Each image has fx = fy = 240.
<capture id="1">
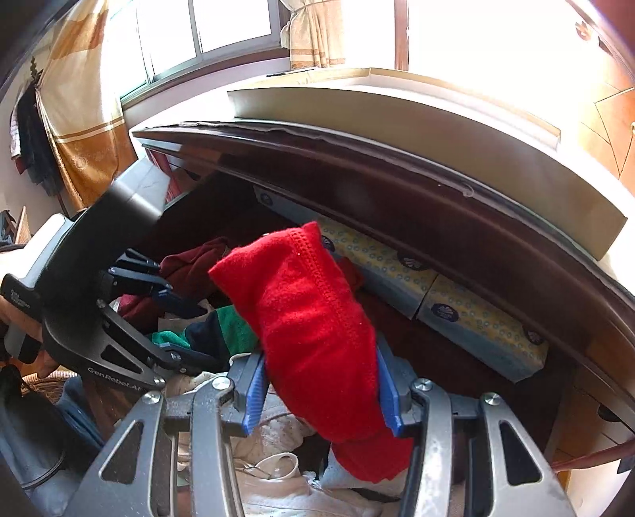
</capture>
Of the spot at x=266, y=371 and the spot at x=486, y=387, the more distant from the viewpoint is the spot at x=486, y=387.
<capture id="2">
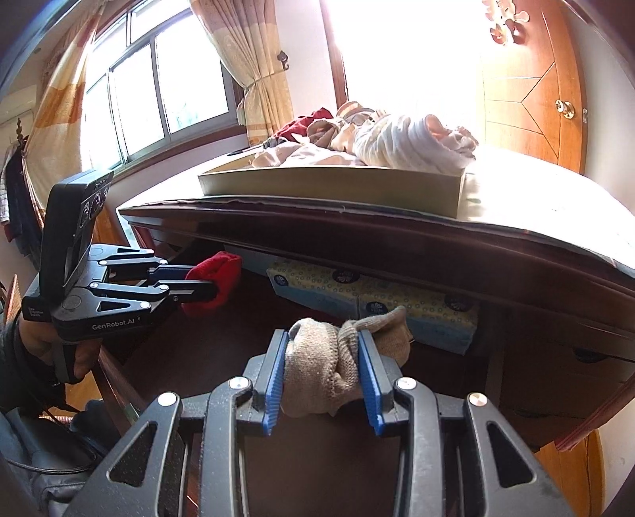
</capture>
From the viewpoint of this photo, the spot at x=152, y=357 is 11 in away.
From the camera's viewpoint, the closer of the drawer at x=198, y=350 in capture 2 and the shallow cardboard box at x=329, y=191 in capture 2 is the shallow cardboard box.
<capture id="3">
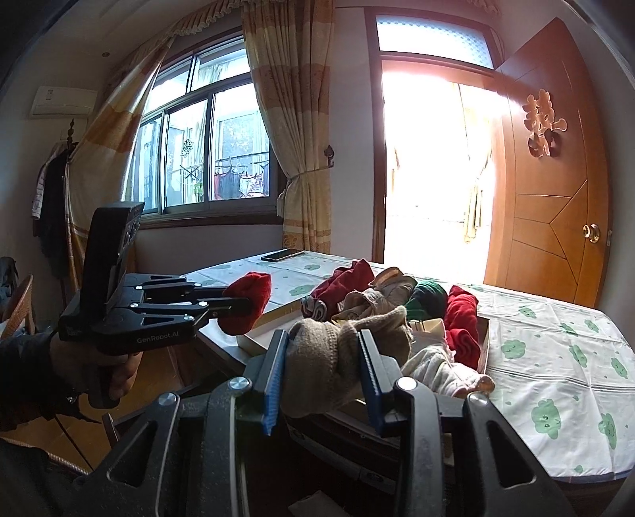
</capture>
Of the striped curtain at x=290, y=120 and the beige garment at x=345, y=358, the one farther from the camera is the striped curtain.
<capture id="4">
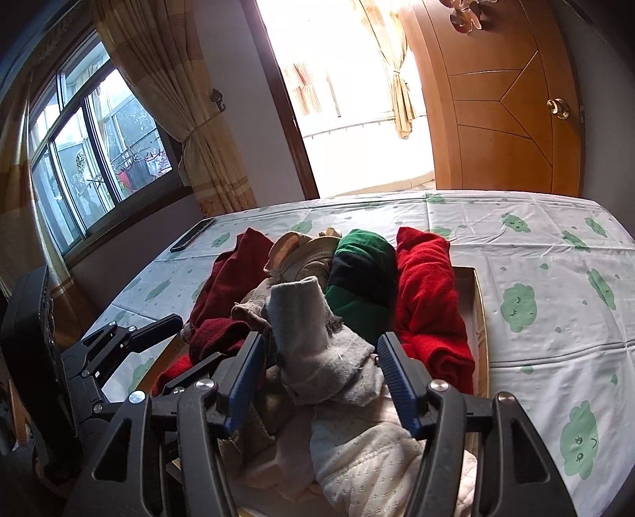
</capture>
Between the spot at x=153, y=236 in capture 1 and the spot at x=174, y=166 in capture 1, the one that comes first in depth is the spot at x=153, y=236 in capture 1.
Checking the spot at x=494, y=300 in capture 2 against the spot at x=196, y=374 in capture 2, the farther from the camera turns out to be the spot at x=196, y=374 in capture 2.
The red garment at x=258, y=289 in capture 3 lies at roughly 9 in from the camera.
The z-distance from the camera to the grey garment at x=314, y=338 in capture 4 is 5 in.
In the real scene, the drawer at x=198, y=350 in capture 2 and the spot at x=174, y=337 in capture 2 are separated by 2 in, point to point.
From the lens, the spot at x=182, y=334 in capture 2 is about 12 in away.
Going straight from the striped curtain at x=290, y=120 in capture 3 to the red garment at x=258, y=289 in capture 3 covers 49 in.
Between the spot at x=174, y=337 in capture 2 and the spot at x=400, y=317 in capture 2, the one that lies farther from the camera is the spot at x=174, y=337 in capture 2.
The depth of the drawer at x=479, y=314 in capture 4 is 7 in.
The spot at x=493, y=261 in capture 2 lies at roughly 5 in from the camera.
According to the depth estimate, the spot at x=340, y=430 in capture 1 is 4 in from the camera.
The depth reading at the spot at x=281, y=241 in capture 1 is 4 in.
